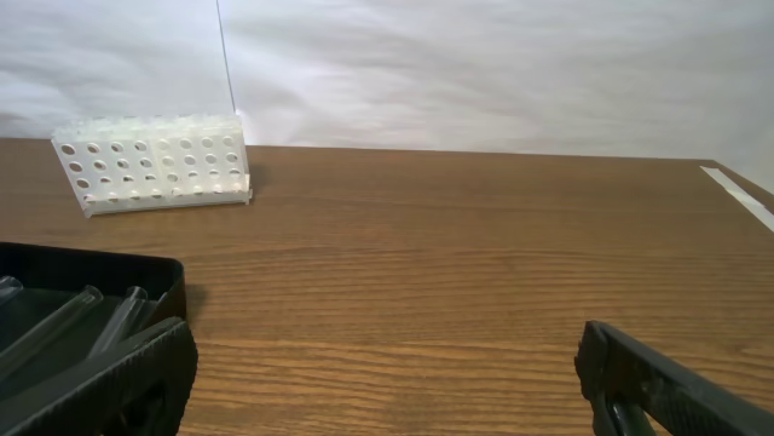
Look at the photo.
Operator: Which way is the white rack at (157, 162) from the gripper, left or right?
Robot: left
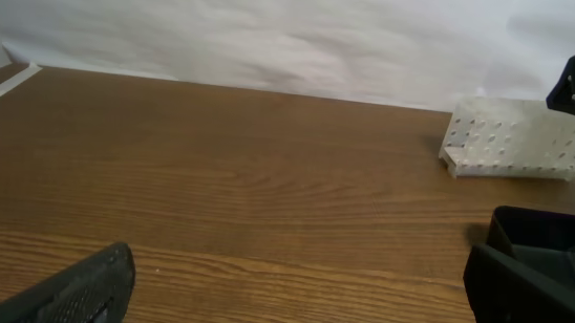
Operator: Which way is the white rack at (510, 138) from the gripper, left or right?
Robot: right
